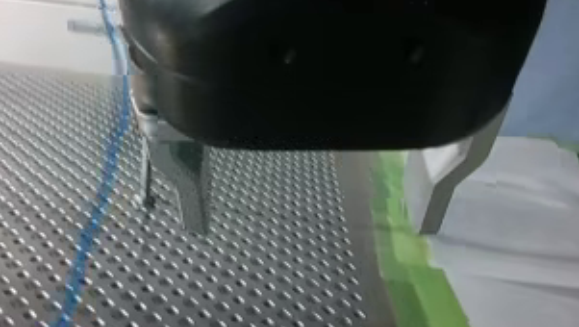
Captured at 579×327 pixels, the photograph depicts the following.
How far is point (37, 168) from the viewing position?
522 mm

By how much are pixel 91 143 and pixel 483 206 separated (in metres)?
0.41

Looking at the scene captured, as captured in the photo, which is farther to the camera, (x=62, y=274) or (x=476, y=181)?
(x=476, y=181)

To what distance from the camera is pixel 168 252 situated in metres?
0.42

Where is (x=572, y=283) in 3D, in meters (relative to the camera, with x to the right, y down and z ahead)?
(0.222, 0.095, 0.466)

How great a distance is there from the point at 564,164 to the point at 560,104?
23.3cm

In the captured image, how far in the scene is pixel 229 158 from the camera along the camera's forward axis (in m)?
0.60

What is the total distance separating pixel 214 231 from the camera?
0.46 metres

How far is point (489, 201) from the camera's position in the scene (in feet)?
2.05

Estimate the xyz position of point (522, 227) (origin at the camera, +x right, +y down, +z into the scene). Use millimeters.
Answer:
(224, 63, 573)

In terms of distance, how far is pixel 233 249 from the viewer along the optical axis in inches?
17.25

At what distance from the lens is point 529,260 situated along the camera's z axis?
0.50m

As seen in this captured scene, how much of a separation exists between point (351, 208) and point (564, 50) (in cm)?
74.4

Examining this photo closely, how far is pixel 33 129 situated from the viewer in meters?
0.61

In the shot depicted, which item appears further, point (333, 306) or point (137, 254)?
point (137, 254)

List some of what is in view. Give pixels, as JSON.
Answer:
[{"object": "cable", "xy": [81, 258]}]

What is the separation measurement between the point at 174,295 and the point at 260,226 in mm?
122
